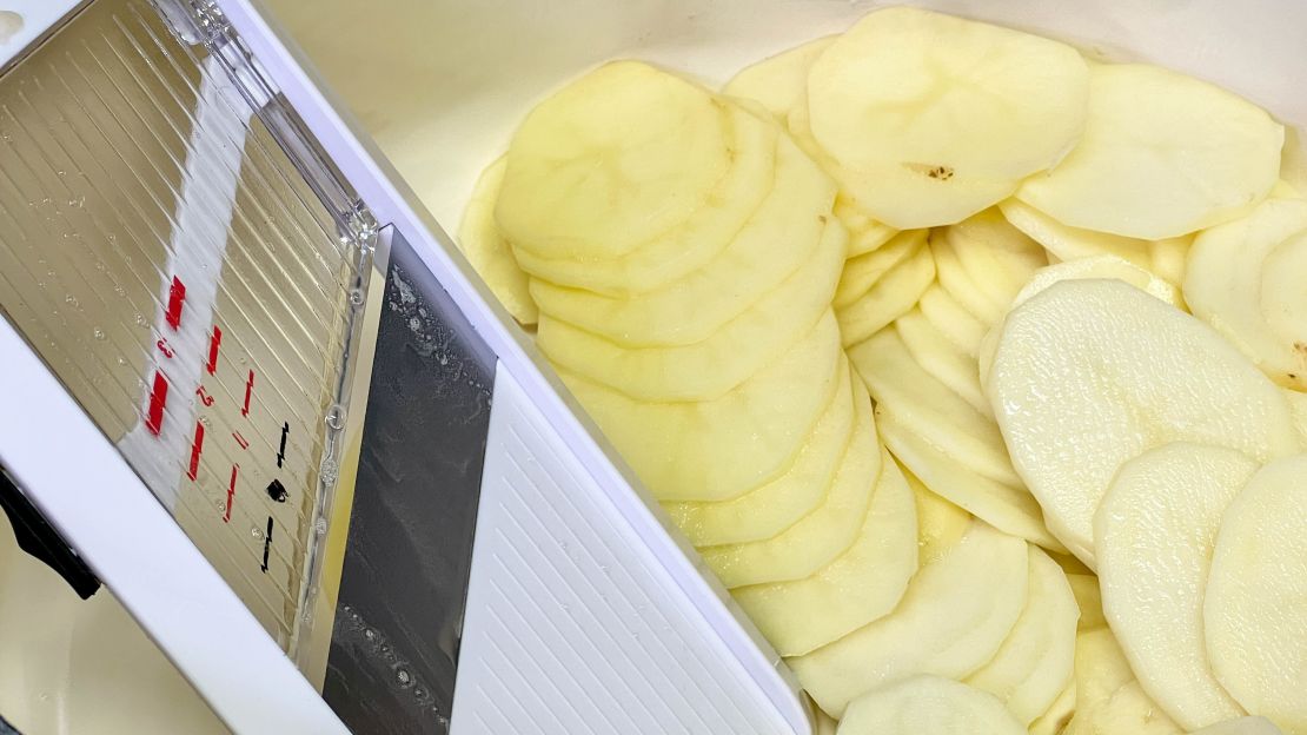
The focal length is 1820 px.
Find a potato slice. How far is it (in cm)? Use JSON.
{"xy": [1119, 395], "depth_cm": 44.6}
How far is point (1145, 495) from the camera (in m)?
0.432
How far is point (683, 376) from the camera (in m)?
0.442
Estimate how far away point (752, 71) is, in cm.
51.0
